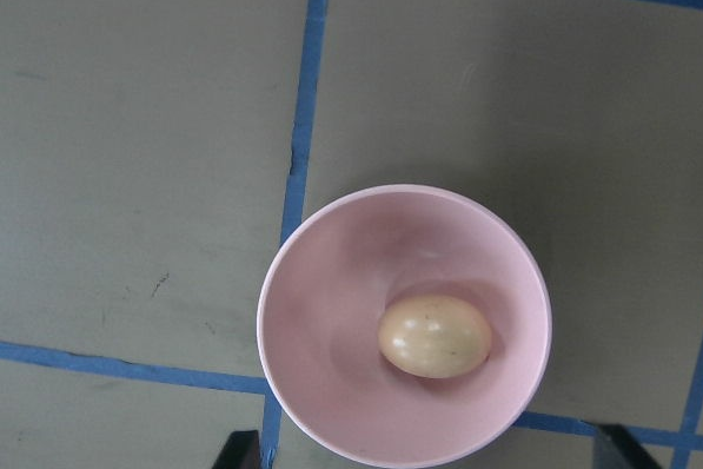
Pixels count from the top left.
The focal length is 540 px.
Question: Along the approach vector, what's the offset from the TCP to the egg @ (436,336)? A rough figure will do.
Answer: 0.11 m.

